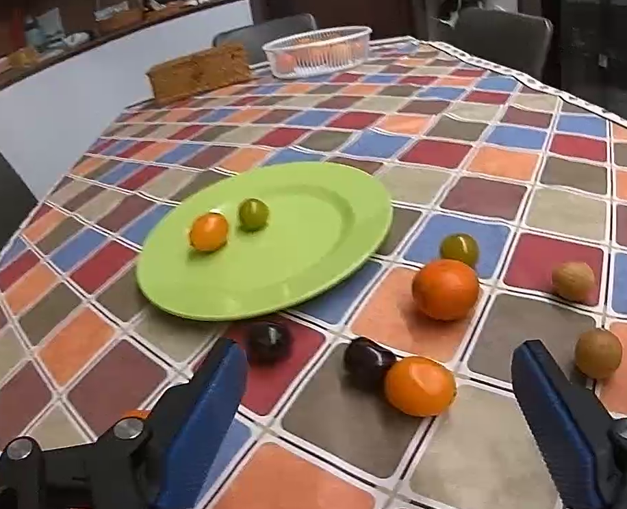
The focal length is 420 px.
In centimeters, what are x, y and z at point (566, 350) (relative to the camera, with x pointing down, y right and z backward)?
(5.7, 14.2, -20.4)

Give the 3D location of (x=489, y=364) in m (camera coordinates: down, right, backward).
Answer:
(0.063, 0.095, -0.213)

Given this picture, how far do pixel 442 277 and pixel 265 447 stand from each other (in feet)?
0.449

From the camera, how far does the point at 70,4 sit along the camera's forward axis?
68.49 inches

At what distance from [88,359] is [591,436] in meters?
0.320

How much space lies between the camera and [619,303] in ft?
0.715

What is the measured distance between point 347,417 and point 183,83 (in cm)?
95.1

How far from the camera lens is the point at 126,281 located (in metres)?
0.360

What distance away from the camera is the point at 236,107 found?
767 millimetres

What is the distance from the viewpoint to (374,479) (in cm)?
17.7

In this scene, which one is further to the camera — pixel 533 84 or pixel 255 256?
pixel 533 84

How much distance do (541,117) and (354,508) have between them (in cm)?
52.0

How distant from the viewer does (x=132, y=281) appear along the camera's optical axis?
0.358 m

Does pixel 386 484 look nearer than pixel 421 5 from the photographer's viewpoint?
Yes

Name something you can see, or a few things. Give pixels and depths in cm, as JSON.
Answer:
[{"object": "small orange", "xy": [419, 386], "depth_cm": 18.6}, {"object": "dark plum", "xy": [367, 362], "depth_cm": 21.3}]

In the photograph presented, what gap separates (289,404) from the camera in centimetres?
22.5

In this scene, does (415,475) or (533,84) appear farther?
(533,84)

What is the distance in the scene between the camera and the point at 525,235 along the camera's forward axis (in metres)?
0.296
